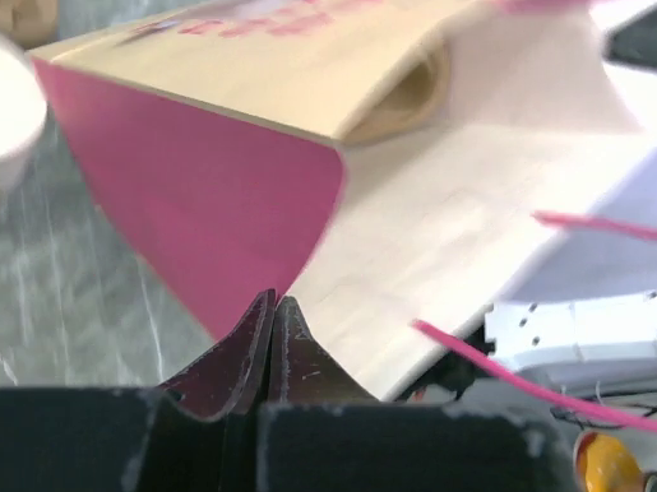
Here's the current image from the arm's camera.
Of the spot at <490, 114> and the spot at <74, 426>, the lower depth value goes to the spot at <74, 426>.
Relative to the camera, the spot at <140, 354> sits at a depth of 44.0 cm.
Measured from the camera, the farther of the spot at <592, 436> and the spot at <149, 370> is the spot at <592, 436>.
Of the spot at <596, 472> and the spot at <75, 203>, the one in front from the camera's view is the spot at <75, 203>.
